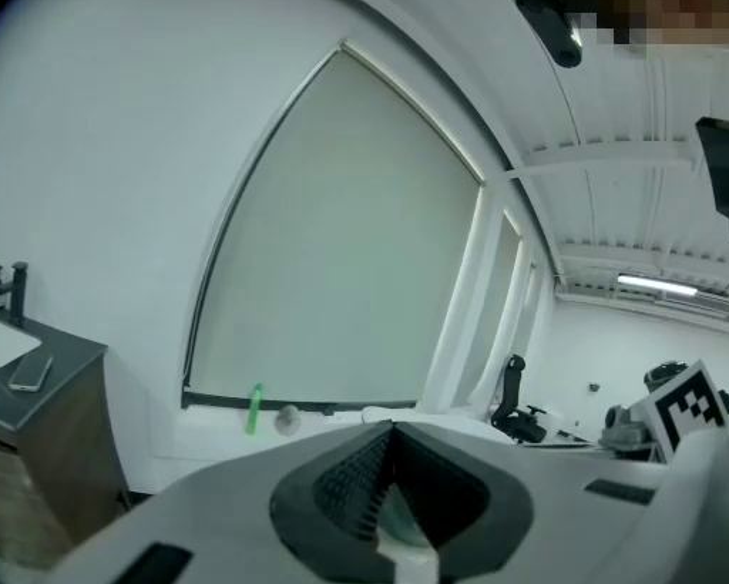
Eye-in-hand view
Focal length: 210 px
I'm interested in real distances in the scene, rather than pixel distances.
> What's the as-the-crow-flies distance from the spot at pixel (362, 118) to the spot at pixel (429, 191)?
~64.2 centimetres
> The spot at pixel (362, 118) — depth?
~109.9 centimetres
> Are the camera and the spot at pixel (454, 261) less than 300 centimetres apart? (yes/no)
Yes
